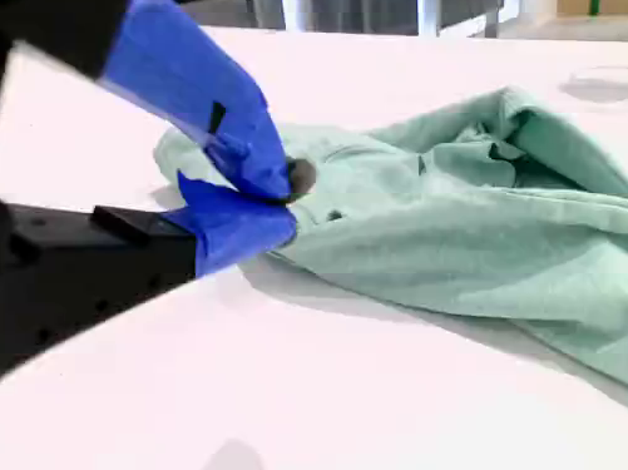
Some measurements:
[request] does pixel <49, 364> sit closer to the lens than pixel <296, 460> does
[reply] No.
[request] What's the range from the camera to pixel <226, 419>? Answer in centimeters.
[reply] Approx. 15.5 centimeters.
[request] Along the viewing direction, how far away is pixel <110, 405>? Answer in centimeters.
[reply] Approx. 16.5 centimeters.
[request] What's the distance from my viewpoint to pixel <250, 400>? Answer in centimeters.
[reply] Approx. 16.0 centimeters.
